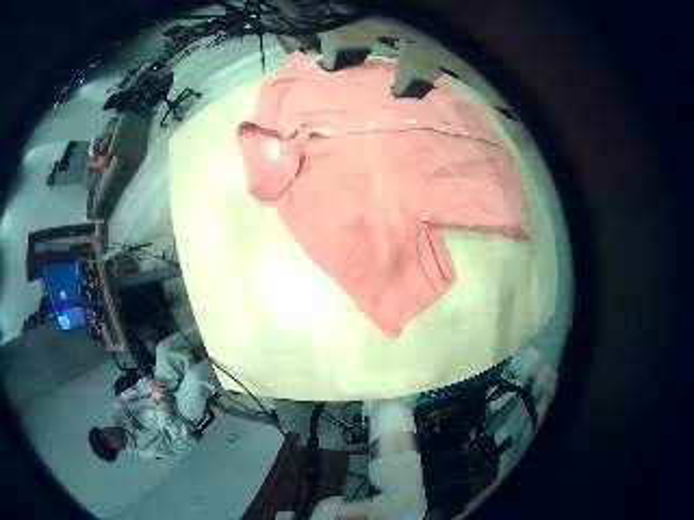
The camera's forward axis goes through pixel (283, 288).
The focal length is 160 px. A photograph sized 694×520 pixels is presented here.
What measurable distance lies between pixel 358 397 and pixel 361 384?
0.123 feet

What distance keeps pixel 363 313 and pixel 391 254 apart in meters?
0.098

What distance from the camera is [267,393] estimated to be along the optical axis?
1.128 feet

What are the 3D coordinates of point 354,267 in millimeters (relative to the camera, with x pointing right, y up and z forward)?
(105, 31, 227)

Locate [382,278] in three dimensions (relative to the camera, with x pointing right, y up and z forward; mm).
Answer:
(146, 15, 216)

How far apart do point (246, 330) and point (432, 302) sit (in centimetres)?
33.8

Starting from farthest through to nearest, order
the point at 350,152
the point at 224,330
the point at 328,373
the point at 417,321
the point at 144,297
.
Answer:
the point at 144,297
the point at 224,330
the point at 328,373
the point at 417,321
the point at 350,152

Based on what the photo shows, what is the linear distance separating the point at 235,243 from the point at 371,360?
322 millimetres

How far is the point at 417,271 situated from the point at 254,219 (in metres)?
0.272

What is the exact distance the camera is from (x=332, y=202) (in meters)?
0.211

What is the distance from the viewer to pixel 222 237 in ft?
0.962

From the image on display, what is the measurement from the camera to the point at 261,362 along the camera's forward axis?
12.88 inches

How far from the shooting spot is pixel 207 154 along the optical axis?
0.268 meters

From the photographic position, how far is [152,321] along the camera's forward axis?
1459 mm

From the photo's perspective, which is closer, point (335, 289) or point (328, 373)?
point (335, 289)

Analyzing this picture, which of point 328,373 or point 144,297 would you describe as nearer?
point 328,373

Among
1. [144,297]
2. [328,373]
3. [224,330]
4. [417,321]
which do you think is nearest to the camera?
[417,321]

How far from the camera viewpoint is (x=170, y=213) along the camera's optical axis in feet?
4.358

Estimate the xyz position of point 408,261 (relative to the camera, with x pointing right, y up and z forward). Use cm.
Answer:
(18.2, 4.0, 19.7)

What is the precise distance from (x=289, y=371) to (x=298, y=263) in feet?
0.709

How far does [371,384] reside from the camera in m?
0.252

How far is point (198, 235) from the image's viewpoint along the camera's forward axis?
1.030 feet
